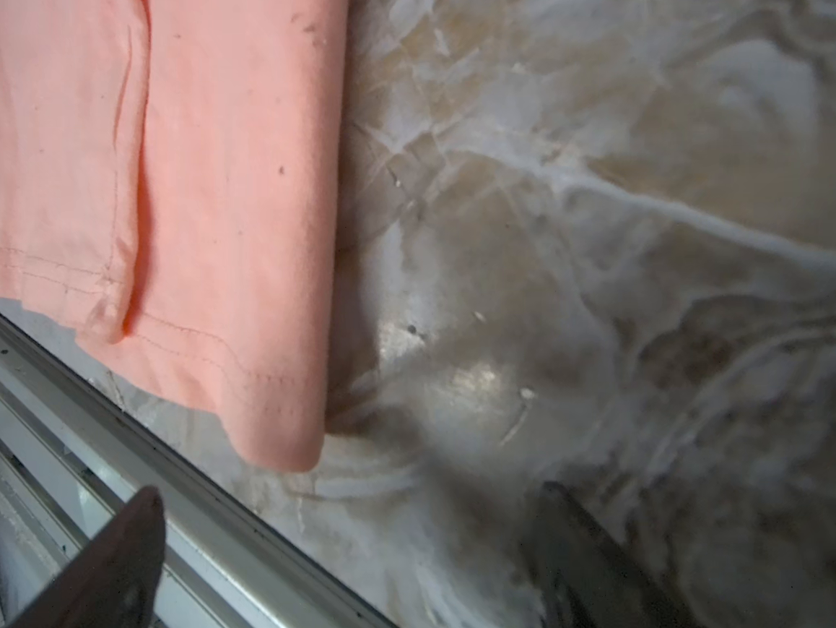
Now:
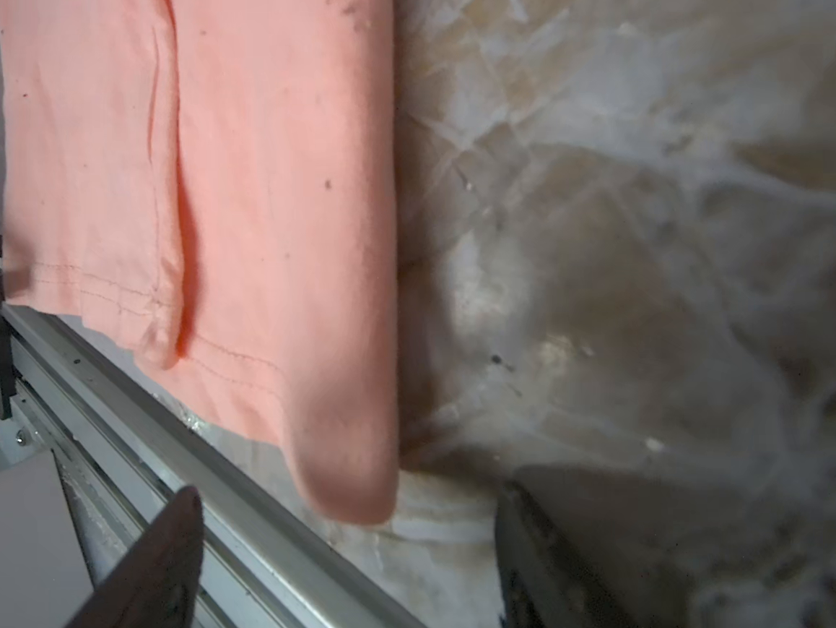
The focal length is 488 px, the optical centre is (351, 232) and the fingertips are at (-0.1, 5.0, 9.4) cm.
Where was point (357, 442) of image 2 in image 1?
[292, 403]
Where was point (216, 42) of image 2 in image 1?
[189, 45]
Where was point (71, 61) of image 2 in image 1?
[38, 50]
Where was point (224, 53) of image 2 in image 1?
[196, 55]
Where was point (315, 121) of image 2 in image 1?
[274, 118]
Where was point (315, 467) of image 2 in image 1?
[252, 427]
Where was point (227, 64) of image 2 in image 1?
[198, 65]
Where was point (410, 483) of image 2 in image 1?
[333, 445]
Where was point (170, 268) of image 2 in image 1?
[124, 248]
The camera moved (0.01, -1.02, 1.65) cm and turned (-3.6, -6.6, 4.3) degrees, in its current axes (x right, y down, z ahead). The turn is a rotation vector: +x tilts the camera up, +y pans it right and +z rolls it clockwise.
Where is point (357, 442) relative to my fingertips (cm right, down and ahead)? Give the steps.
In image 1: (292, 403)
Lens distortion: small
Corrected for the turn = (292, 403) rotated by (3.6, 6.6, -4.3) degrees = (361, 370)
Shift in y = 370 − 442 = -72 px
Pixels from centre = 370 − 232 = 138 px
Depth = (focal length × move down − pixels from centre × move ahead) / shift = (488 × (-1.02) − 138 × 1.65) / (-72) = (-497.76 − 227.7) / (-72) = -725.46 / (-72) = 10.1 cm
Right of the camera ≈ 0.1 cm
Down from the camera ≈ 4.1 cm
From the fingertips = (right, down, depth) − fingertips = (0.1, 4.1, 10.1) − (-0.1, 5.0, 9.4) = (0.2, -0.9, 0.7) cm
Between the fingers? maybe
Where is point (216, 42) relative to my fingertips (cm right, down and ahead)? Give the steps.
In image 1: (189, 45)
Lens distortion: small
Corrected for the turn = (189, 45) rotated by (3.6, 6.6, -4.3) degrees = (232, 26)
Shift in x = 232 − 216 = 16 px
Pixels from centre = 232 − 351 = -119 px
Depth = (focal length × move right − pixels from centre × move ahead) / shift = (488 × 0.01 − (-119) × 1.65) / 16 = (4.88 − (-196.35)) / 16 = 201.23 / 16 = 12.6 cm
Right of the camera ≈ -3.5 cm
Down from the camera ≈ -4.6 cm
From the fingertips = (right, down, depth) − fingertips = (-3.5, -4.6, 12.6) − (-0.1, 5.0, 9.4) = (-3.4, -9.6, 3.2) cm
Between the fingers? no
